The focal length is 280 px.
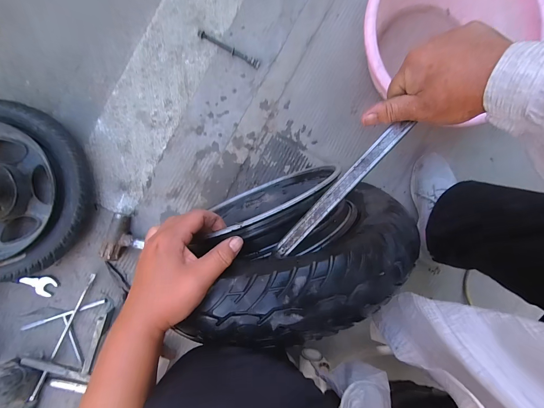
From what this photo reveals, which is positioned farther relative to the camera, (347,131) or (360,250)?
(347,131)

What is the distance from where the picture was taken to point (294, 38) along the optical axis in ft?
2.020

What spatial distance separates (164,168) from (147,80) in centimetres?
18.9

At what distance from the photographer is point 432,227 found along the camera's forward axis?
0.565m

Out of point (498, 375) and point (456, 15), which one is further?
point (456, 15)

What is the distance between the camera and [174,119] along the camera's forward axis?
604 millimetres

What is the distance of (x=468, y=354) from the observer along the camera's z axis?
0.714 ft

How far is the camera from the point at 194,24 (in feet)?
1.968

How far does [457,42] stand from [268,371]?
0.340 m

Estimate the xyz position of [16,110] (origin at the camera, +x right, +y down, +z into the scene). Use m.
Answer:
(-0.488, -0.180, 0.530)

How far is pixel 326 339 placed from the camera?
0.652m

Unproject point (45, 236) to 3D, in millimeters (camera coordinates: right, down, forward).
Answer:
(-430, 62, 525)

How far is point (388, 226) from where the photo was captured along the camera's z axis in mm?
325

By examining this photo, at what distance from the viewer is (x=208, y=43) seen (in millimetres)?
604

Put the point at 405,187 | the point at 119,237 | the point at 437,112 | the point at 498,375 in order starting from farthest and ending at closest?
the point at 405,187, the point at 119,237, the point at 437,112, the point at 498,375

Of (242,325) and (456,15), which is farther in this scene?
(456,15)

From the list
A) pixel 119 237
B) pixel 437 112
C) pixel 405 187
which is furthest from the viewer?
pixel 405 187

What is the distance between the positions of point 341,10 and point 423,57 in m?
0.476

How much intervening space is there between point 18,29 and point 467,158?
0.968 metres

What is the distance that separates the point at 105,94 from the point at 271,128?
362 mm

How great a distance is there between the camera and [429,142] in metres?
0.641

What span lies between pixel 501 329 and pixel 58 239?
660mm

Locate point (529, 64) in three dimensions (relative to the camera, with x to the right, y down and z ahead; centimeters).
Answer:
(18.4, -10.0, 19.8)
